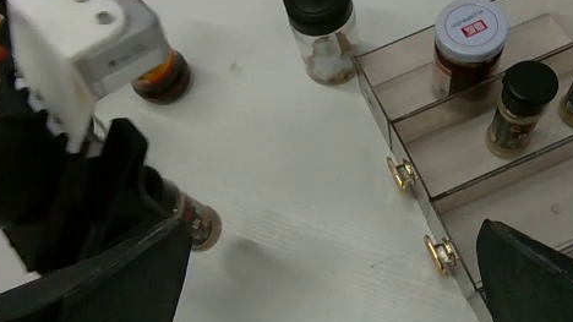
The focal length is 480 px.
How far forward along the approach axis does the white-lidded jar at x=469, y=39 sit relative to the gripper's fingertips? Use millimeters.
261 mm
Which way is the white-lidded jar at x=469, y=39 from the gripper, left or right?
Right
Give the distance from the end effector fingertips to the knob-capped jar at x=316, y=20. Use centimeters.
31.7 cm
